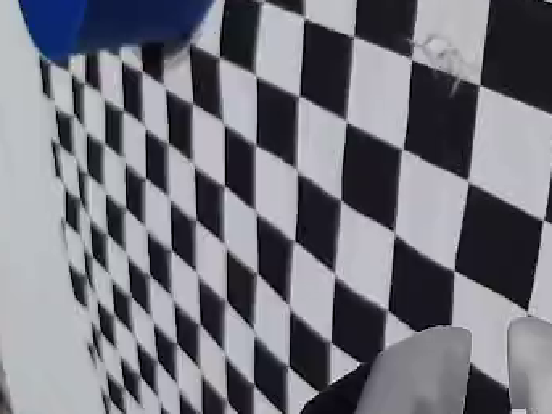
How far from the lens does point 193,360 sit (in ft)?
1.042

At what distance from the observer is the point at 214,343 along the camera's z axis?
11.70 inches

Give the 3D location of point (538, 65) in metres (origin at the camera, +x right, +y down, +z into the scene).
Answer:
(0.046, -0.025, 0.150)

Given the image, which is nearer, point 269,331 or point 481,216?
point 481,216

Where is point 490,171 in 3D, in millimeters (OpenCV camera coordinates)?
(41, -7, 167)

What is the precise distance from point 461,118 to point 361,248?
49 mm

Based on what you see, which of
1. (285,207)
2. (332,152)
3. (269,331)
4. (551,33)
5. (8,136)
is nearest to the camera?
(551,33)

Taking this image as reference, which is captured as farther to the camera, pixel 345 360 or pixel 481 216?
pixel 345 360

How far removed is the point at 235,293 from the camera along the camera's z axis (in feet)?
0.900

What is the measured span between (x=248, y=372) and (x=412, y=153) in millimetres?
120

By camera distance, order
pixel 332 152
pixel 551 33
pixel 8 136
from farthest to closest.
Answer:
pixel 8 136, pixel 332 152, pixel 551 33

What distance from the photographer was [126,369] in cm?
39.2

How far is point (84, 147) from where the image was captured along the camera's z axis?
14.59 inches

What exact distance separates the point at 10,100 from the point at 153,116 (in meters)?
0.198

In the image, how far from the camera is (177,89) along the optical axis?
278 millimetres

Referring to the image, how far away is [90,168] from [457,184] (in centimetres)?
22.7

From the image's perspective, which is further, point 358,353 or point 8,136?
point 8,136

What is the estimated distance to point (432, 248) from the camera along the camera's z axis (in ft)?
0.611

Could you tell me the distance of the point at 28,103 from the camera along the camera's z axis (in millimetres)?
434

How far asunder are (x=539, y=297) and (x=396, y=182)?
4.4 cm

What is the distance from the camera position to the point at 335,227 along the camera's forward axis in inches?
8.48

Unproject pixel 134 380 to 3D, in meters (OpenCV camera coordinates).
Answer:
(-0.066, 0.078, 0.385)

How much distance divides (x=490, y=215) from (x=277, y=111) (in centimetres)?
7.6
